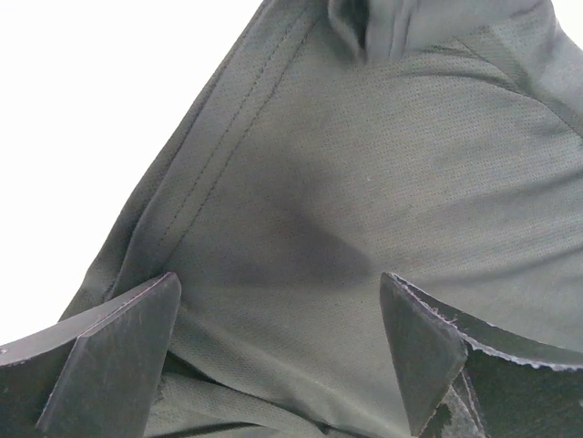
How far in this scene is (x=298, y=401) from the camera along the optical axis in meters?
0.189

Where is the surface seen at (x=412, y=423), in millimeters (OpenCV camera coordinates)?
(36, 64, 112)

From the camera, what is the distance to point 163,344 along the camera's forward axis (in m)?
0.131

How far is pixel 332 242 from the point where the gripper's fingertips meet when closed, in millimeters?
30

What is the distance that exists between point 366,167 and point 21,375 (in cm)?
12.7

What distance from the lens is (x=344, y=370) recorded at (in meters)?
0.184

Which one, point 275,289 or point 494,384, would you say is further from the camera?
point 275,289

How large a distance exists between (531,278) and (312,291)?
0.121m

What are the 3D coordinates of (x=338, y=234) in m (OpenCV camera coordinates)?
(0.018, 0.006, 0.158)

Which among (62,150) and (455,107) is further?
(455,107)

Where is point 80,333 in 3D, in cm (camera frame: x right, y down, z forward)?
(-5.3, 2.7, 8.5)

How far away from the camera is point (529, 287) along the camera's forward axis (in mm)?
191

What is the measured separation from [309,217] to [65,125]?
9.7 centimetres

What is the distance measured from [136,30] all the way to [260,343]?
0.136m

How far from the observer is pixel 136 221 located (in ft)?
0.456

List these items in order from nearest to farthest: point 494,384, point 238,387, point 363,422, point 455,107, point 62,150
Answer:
point 494,384
point 62,150
point 455,107
point 238,387
point 363,422

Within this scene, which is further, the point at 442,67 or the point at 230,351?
the point at 230,351

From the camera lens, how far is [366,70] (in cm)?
13.7

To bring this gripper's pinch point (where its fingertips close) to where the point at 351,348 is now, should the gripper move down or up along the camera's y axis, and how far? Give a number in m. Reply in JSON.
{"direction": "down", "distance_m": 0.039}

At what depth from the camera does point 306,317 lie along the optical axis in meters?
0.168

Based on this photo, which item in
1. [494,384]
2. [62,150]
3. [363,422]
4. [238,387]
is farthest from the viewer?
[363,422]

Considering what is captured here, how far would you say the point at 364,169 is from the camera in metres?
0.149

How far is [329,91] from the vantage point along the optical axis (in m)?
0.137

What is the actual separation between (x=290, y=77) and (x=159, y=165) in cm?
5.9

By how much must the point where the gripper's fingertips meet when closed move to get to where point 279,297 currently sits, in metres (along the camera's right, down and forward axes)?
(0.000, 0.010, 0.015)

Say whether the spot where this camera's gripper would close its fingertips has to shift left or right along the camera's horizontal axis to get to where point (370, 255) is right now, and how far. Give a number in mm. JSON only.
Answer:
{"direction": "right", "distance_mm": 42}

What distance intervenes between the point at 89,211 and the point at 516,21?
182 millimetres
